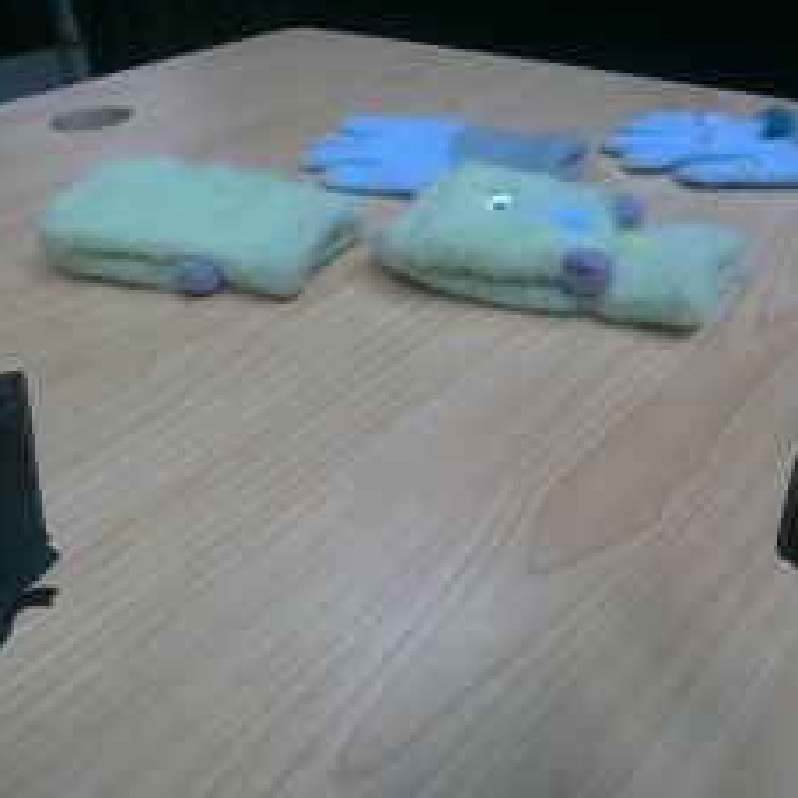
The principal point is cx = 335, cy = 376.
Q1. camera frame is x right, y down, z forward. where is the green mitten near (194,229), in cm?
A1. -5.0, -5.3, 27.1

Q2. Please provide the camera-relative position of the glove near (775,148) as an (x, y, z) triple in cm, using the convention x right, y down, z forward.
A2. 19.1, -9.9, 32.7

